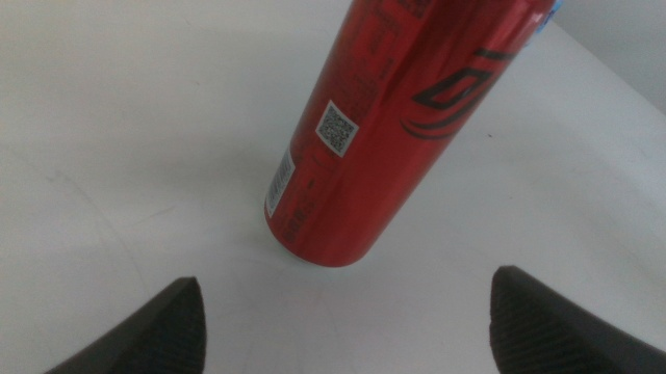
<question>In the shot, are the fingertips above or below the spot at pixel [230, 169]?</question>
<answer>Below.</answer>
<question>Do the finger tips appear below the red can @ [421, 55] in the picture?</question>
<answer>Yes.</answer>
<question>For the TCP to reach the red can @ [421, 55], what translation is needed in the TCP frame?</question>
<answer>2.4 centimeters right, 5.8 centimeters up, 5.0 centimeters forward.</answer>
